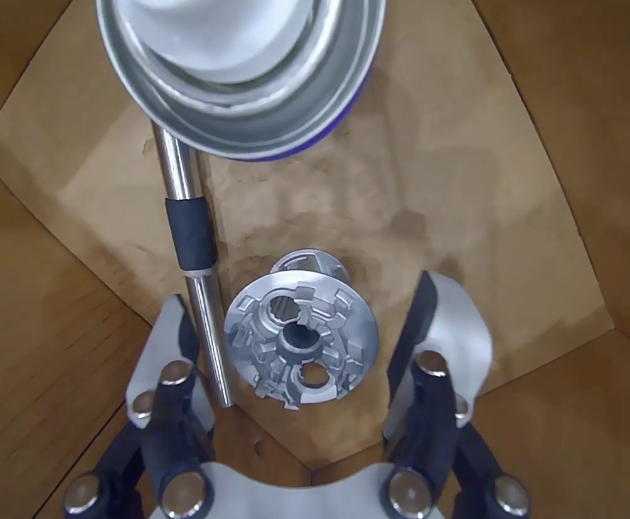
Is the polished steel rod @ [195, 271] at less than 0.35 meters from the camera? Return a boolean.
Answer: true
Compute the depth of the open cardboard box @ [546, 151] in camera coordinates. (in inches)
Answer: Its depth is about 5.4 inches.
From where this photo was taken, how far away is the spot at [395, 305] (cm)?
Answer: I'd estimate 17.2 centimeters.
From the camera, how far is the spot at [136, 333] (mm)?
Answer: Looks like 183 millimeters.
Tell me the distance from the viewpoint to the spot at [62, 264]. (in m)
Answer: Somewhere near 0.167 meters.
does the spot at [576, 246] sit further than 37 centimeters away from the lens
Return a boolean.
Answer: false
